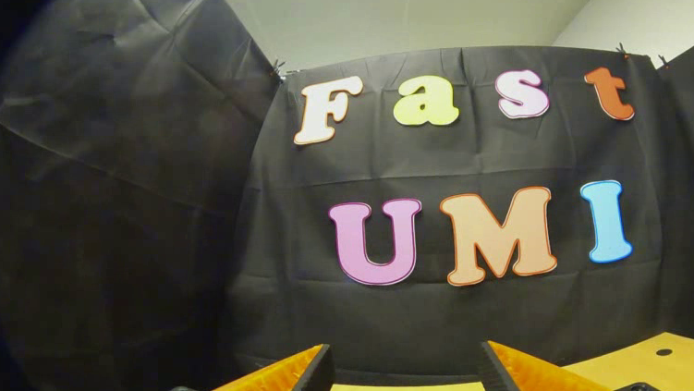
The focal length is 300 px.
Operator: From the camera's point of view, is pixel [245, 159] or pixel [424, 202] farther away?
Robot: pixel [245, 159]
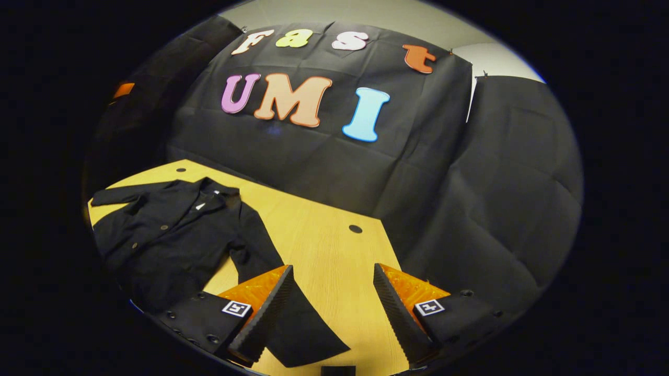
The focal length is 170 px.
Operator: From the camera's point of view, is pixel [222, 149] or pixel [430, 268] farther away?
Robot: pixel [222, 149]
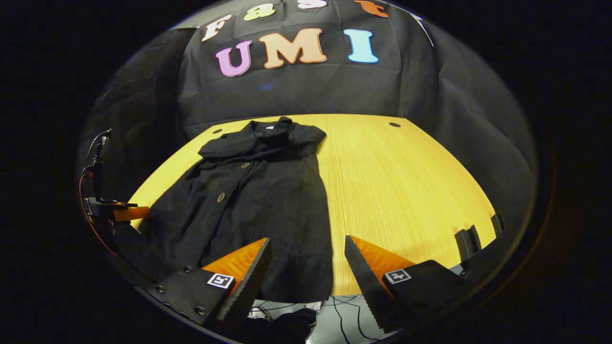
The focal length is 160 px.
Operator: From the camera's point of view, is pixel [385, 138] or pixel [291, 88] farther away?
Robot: pixel [291, 88]
